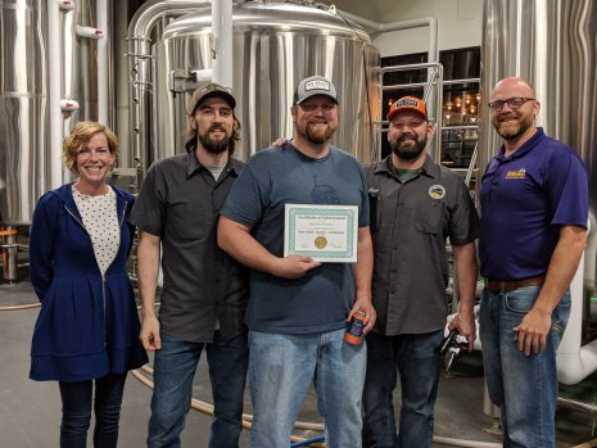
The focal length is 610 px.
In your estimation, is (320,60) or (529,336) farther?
(320,60)

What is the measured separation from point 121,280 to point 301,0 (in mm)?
3454

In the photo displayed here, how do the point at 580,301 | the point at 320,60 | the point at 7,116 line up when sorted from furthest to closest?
1. the point at 7,116
2. the point at 320,60
3. the point at 580,301

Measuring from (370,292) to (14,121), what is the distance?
19.4 ft

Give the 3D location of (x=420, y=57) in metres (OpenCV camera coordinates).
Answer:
(1.75, -2.39, 8.66)

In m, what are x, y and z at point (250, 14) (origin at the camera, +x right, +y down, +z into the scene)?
(-0.33, -1.45, 4.22)

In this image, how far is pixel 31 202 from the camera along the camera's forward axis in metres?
6.82

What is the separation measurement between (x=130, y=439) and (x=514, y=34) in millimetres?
2639

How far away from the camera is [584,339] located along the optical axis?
346cm

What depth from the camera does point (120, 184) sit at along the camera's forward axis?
263 inches

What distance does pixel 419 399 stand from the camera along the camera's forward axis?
225 cm

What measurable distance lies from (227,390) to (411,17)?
7.66 metres

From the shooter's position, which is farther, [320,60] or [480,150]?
[320,60]

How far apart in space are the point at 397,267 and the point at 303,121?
0.65 meters

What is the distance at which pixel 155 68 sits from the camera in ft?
15.6

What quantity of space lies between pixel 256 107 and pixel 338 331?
255 centimetres

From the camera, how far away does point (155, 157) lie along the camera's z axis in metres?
4.92

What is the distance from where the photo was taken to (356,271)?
2117 millimetres

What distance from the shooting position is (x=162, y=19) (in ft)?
22.4

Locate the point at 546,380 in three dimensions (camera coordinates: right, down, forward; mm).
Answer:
(804, 508, 1943)

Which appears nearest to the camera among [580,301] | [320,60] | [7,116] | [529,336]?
[529,336]

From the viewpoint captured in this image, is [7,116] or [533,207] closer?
[533,207]

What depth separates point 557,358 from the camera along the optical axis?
8.62 feet
